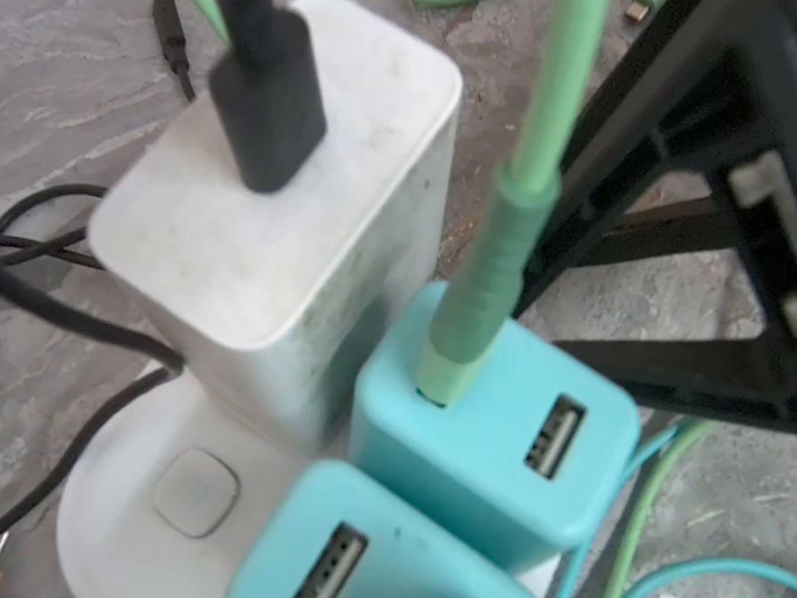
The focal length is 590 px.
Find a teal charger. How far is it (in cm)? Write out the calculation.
Pixel: (507, 466)
Edges: (371, 354), (607, 509)
Apparent size = √((607 − 371)² + (509 − 354)²) = 282 px
Real size ≈ 3.9 cm
Depth = focal length × real size ÷ apparent size = 590 × 3.9 ÷ 282 = 8.2 cm
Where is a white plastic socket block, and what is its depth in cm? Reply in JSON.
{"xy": [272, 282], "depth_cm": 7.8}
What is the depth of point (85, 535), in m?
0.120
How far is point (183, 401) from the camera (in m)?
0.135
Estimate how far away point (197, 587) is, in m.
0.125
